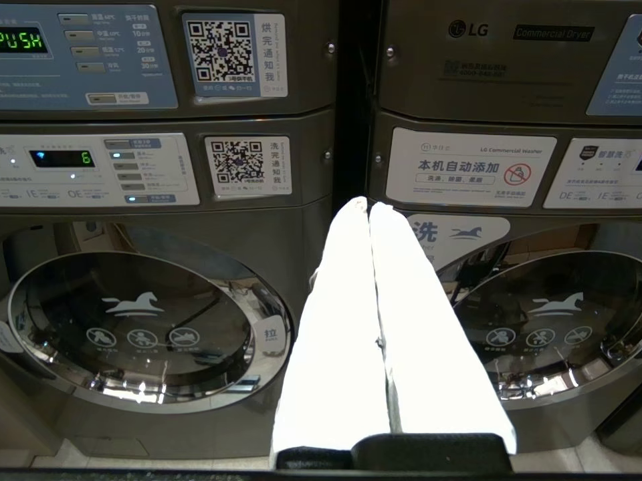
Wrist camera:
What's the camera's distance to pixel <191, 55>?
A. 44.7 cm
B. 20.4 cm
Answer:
A
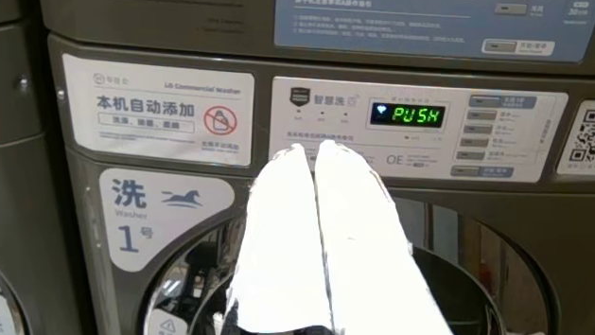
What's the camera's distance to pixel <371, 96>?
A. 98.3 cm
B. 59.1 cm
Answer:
B
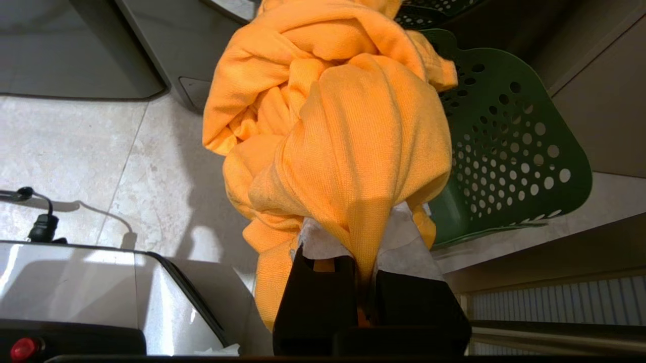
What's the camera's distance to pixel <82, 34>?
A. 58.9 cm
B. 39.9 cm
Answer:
A
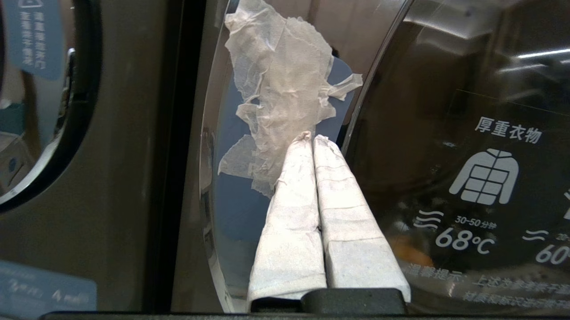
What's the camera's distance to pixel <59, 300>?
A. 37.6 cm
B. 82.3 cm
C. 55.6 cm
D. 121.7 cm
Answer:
A
